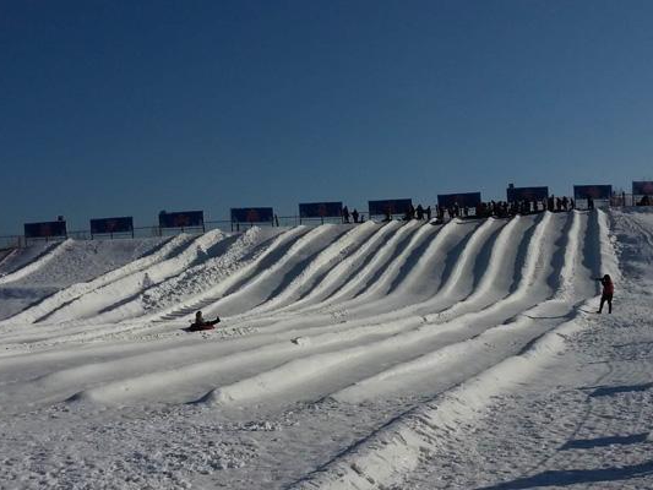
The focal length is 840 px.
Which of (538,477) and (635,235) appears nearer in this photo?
(538,477)

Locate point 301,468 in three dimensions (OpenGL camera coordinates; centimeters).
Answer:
(-21, -193, -722)

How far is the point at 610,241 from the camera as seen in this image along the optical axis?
120 feet

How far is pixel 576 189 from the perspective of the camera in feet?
169

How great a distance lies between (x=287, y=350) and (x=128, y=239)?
98.3ft

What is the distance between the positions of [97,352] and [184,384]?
3561mm

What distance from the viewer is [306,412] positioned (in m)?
9.71

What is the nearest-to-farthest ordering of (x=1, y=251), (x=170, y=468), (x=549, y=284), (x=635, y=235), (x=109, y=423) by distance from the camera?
(x=170, y=468) < (x=109, y=423) < (x=549, y=284) < (x=635, y=235) < (x=1, y=251)

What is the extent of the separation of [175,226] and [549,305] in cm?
2796

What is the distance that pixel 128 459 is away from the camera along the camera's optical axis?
7386 millimetres

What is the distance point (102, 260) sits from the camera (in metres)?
39.1

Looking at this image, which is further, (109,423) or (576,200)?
(576,200)

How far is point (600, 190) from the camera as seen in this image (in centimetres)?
5155

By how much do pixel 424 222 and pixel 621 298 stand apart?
18486 mm

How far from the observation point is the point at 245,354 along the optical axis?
1400cm

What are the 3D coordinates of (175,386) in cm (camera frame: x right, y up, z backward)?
(-203, -191, -1129)

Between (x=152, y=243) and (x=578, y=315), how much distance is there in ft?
82.8

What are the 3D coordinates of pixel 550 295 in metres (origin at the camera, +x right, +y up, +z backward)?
(7.51, -1.70, -28.19)

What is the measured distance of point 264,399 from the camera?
1054cm

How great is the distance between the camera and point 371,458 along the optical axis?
740 centimetres

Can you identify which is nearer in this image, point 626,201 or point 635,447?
point 635,447

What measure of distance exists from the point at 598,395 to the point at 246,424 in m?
5.03

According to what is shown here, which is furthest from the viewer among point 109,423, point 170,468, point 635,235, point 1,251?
point 1,251
